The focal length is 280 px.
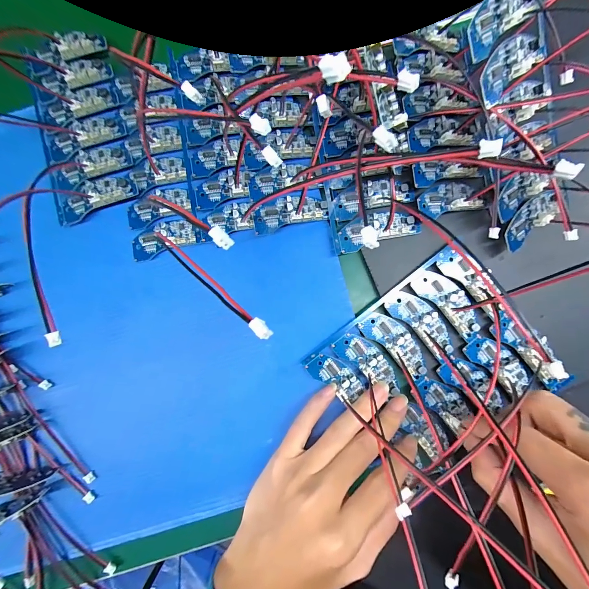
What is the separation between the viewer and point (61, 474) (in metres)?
0.218

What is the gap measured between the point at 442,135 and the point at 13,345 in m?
0.374

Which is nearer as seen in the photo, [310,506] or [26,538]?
[310,506]

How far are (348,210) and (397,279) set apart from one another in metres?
0.068

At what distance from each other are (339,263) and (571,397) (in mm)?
211

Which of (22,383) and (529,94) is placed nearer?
(529,94)

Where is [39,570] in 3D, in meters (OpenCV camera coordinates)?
(-0.198, 0.215, 0.219)

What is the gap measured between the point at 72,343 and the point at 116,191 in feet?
0.420

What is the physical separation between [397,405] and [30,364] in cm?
28.8

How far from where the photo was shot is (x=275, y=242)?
0.755ft

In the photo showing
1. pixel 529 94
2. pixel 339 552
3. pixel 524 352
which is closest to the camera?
pixel 339 552

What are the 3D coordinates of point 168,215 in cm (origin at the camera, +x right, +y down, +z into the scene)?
(-10.0, -6.2, 22.4)

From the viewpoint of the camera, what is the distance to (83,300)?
0.227 m

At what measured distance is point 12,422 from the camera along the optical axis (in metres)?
0.210

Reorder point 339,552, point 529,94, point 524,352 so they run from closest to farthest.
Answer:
point 339,552 < point 529,94 < point 524,352

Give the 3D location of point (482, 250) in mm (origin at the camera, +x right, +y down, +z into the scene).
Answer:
(155, -36, 232)

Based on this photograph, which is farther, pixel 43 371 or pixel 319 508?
pixel 43 371

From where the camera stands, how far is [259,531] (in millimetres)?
191

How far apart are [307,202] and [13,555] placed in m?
0.364

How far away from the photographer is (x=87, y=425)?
235 millimetres

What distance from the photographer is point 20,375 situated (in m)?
0.223

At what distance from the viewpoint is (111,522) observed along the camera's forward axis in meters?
0.229

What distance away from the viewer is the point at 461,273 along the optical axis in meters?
0.219
